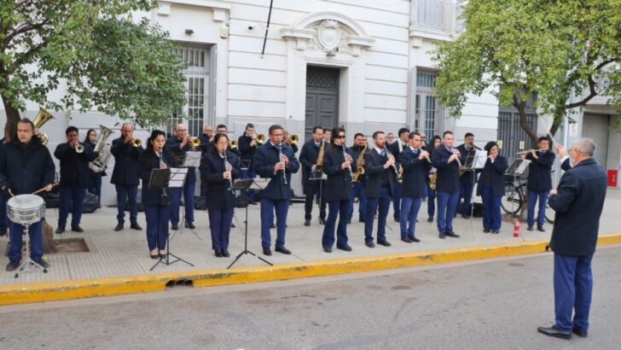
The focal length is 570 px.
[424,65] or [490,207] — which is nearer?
[490,207]

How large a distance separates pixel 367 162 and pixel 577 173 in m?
4.45

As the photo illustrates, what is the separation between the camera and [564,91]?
12.0 m

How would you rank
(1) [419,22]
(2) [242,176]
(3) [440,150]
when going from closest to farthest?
(3) [440,150]
(2) [242,176]
(1) [419,22]

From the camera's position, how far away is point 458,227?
12.4m

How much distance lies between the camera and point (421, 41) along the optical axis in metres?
17.7

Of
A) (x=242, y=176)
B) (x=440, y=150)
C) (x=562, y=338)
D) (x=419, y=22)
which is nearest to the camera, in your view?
(x=562, y=338)

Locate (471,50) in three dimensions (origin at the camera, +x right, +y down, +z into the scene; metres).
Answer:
(3.41, -2.63, 12.06)

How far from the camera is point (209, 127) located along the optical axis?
12227 mm

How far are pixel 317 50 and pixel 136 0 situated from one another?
838 centimetres

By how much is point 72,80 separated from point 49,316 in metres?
3.25

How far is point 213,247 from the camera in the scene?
8.88m

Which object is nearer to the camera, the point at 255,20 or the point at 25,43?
the point at 25,43

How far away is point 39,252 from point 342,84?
35.3 ft

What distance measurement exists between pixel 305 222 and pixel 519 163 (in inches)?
182

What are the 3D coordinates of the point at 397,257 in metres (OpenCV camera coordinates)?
(1.41, 1.33, 9.20)

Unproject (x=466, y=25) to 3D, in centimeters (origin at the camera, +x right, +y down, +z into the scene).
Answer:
(347, -334, 1268)

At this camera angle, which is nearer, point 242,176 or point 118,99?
point 118,99

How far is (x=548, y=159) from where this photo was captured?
11.9m

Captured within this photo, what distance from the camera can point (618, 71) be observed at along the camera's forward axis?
12.3 m

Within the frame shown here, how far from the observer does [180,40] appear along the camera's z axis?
46.5ft

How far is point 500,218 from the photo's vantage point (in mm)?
11883

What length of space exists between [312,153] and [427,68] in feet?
25.4
